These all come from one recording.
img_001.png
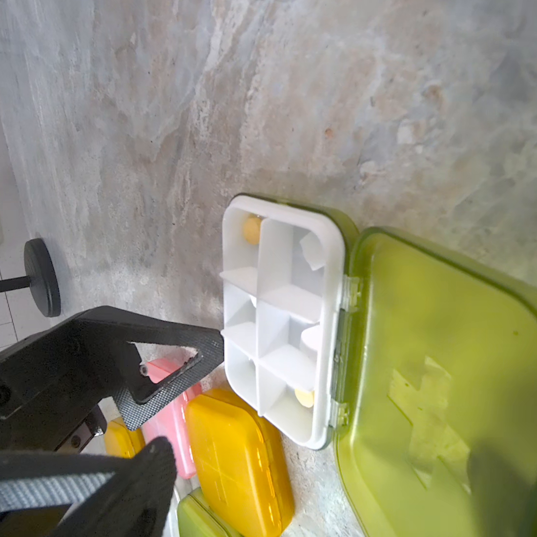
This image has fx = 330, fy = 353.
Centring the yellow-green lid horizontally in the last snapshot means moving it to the left.
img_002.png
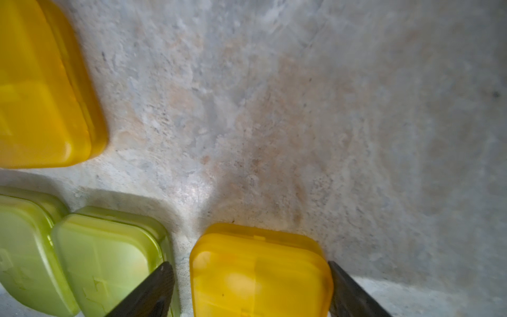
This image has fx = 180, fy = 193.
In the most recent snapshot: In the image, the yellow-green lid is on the left.
